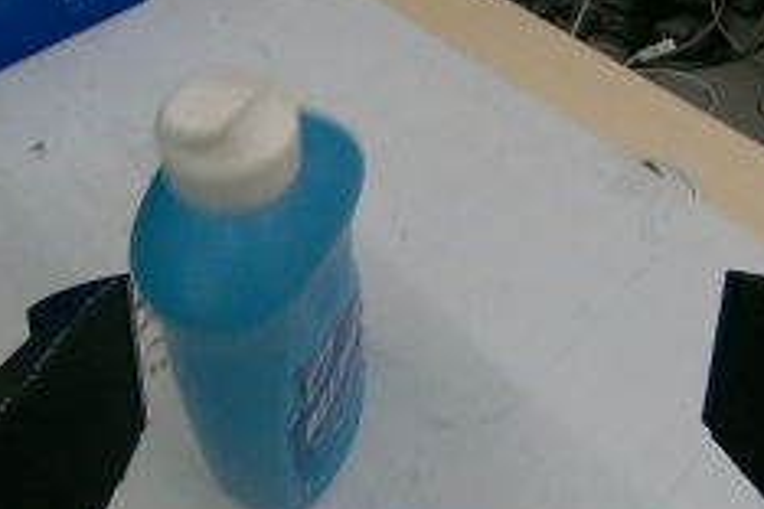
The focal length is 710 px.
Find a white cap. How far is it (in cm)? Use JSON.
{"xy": [226, 119], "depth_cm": 17.2}
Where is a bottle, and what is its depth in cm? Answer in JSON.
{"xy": [246, 275], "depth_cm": 18.2}
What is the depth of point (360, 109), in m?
0.436
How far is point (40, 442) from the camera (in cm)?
7.5
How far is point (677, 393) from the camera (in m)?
0.324
